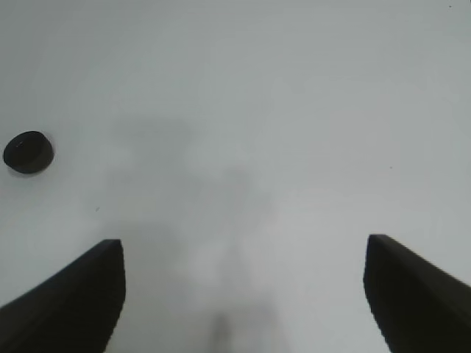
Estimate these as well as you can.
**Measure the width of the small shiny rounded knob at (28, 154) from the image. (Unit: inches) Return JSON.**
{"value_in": 1.7}

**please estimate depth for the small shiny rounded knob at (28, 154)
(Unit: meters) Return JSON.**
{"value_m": 0.387}

